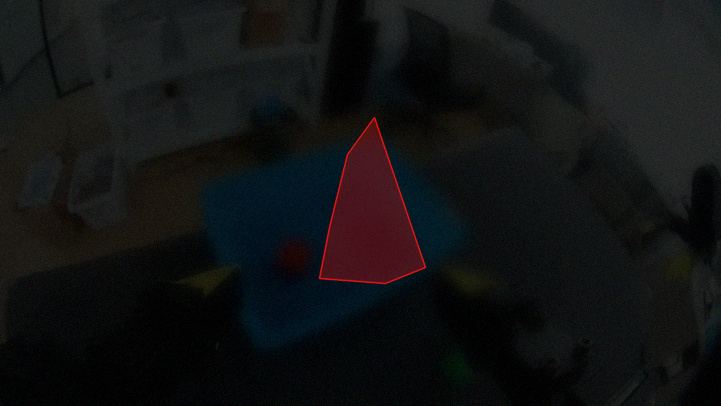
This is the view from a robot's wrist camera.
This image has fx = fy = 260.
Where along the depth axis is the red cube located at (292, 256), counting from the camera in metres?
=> approx. 0.244 m
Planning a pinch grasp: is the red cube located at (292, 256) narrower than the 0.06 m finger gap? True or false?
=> true
